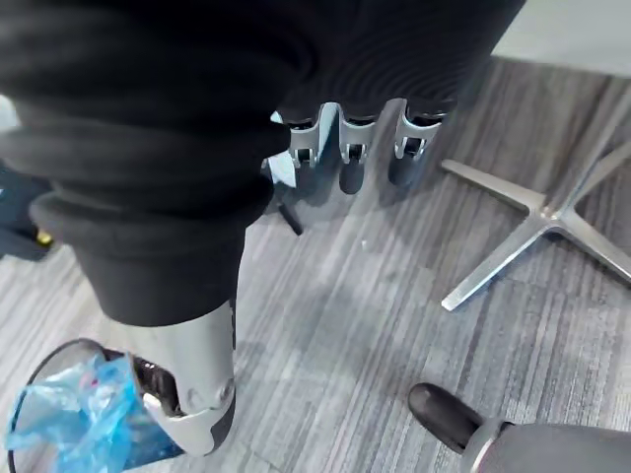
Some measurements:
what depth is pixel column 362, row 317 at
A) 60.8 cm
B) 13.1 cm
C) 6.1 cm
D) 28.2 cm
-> A
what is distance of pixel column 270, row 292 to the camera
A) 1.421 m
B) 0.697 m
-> B
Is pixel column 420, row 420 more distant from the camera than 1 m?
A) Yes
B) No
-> B
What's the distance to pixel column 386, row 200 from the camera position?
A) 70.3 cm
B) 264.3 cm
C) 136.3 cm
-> A
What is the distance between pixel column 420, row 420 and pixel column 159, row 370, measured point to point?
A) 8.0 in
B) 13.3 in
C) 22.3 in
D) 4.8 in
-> C
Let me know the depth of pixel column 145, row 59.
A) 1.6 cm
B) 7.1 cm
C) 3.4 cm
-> C
